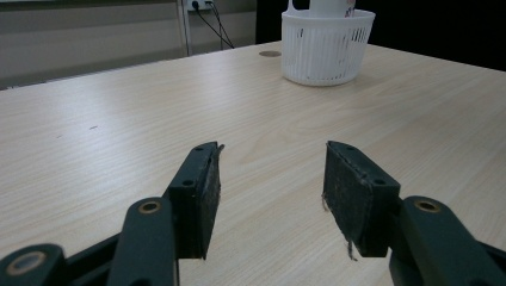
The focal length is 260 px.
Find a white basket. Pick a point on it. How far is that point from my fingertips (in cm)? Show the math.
Where the fingertips would meet: at (275, 160), depth ≈ 11.4 cm
White basket: at (324, 42), depth ≈ 34.5 cm
Ahead = object depth - fingertip depth = 34.5 - 11.4 = 23.1 cm
Right of the fingertips ≈ 8.5 cm
Down from the fingertips ≈ -14.2 cm
Distance = √(ahead² + right² + down²) = √(23.1² + 8.5² + (-14.2)²) = 28.4 cm
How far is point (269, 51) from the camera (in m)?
0.575
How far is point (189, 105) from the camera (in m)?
0.336
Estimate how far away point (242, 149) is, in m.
0.254
